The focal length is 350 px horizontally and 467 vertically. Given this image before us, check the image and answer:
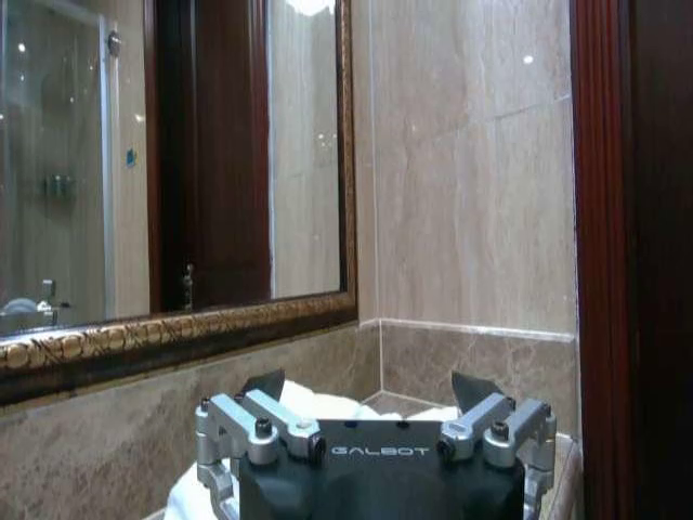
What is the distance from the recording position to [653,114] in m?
0.573

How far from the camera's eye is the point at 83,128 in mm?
1928

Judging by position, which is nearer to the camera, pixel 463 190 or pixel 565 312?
pixel 565 312

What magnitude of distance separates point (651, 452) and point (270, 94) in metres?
1.031

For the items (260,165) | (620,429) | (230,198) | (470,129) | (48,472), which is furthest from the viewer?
(230,198)

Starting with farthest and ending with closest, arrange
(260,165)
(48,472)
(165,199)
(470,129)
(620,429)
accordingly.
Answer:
(165,199), (260,165), (470,129), (620,429), (48,472)

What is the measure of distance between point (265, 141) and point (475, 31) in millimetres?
605

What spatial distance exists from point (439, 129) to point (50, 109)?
2110 millimetres

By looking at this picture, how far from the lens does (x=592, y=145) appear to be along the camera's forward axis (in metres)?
0.529

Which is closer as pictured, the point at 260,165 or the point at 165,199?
the point at 260,165

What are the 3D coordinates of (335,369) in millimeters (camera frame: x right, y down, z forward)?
(-28, 147, 665)

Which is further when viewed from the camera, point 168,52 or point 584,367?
point 168,52

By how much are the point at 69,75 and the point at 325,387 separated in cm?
212.1

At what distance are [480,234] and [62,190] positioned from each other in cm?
215.1

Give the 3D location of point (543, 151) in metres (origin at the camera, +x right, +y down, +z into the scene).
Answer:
(0.328, -0.146, 0.599)

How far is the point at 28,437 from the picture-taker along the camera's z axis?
331mm

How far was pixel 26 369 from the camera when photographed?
32.0 cm

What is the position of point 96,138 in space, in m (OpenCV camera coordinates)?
(-1.324, -0.500, 1.846)

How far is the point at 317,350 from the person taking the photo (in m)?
0.631

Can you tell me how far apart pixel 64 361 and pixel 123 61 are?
1827 mm

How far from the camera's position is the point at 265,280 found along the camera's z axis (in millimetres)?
1020

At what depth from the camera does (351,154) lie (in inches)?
27.62

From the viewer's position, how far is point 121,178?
171.3 centimetres
